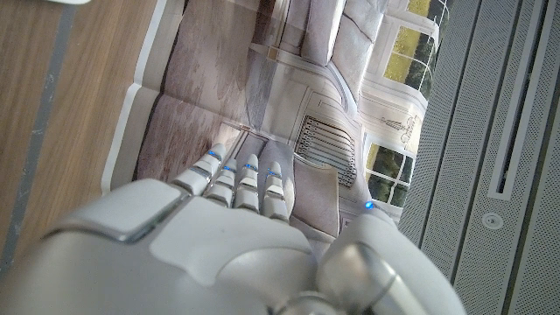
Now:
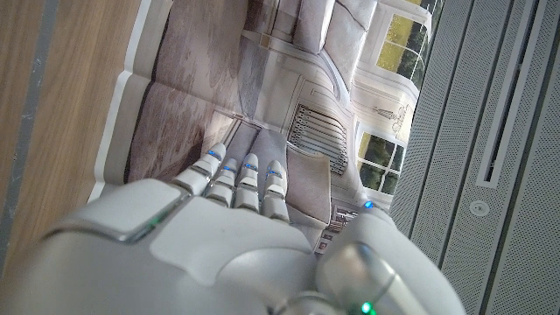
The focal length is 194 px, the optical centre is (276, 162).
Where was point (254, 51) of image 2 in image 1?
[261, 63]
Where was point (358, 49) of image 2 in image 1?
[365, 60]
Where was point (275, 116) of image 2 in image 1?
[282, 128]
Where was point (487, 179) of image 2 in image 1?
[500, 191]
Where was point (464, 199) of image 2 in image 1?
[475, 211]
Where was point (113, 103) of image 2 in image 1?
[122, 116]
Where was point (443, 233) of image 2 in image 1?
[454, 246]
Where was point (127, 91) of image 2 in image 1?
[136, 104]
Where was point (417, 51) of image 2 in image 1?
[425, 62]
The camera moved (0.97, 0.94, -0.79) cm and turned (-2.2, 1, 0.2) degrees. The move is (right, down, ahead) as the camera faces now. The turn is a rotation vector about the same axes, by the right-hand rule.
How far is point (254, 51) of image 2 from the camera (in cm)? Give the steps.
In image 1: (261, 63)
Lens distortion: small, but non-square pixels can throw off triangulation
Depth by eye ≈ 48.2 cm
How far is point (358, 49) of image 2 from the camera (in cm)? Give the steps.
In image 1: (365, 60)
Lens distortion: small, but non-square pixels can throw off triangulation
Depth by eye ≈ 60.7 cm
